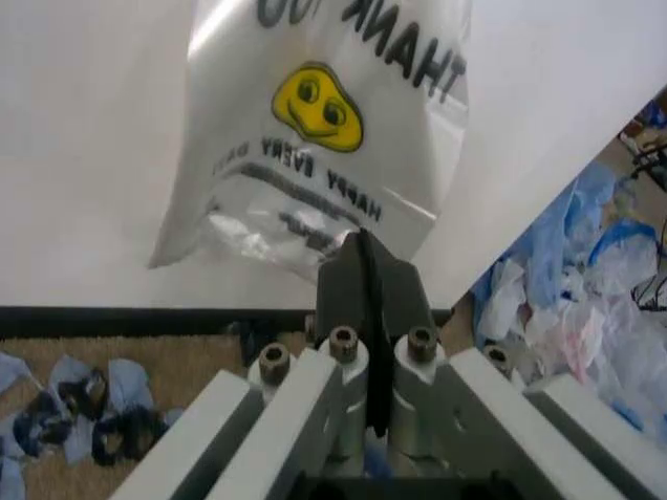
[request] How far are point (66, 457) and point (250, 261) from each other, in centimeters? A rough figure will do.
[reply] 28 cm
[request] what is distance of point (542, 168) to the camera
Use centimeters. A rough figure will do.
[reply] 54 cm
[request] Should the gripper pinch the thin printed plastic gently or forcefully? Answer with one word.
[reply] Gently
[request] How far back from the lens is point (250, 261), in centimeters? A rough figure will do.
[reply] 48 cm
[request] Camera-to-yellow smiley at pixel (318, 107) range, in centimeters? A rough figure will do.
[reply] 33 cm
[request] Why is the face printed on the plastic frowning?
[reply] It's actually smiling.
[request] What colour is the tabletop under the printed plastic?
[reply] The tabletop is white.
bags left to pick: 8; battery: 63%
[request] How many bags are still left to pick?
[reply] There are 8 bags left to pick.
